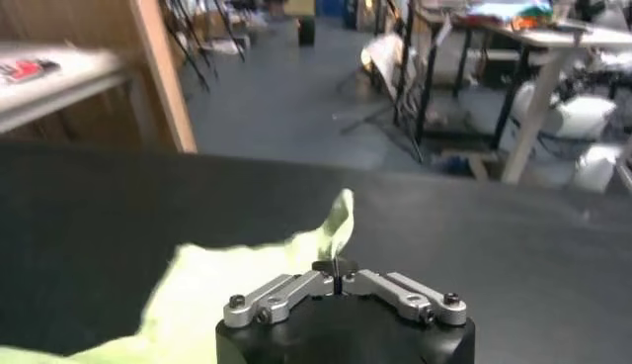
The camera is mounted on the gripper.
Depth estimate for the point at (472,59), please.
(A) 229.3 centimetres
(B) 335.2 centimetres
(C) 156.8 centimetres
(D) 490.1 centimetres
B
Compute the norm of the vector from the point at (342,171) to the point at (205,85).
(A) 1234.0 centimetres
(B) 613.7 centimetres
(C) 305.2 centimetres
C
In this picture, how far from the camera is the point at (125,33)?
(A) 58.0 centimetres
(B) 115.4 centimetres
B
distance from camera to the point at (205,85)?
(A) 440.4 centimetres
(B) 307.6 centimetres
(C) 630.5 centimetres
B
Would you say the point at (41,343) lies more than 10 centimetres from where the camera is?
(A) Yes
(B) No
A
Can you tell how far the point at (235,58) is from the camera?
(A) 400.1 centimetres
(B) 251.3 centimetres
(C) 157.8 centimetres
A
